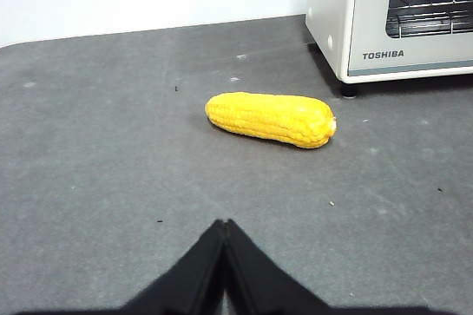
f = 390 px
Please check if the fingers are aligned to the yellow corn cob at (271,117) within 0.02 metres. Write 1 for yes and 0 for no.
0
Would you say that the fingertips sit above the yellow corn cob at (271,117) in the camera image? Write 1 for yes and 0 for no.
0.
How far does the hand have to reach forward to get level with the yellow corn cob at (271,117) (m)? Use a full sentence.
The forward distance from the fingertips along the approach axis to the yellow corn cob at (271,117) is 0.241 metres.
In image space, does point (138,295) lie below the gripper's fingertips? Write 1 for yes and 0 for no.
1.
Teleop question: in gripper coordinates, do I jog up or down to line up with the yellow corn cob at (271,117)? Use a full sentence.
To aim directly at the yellow corn cob at (271,117), the end effector must shift, in its own frame, down.
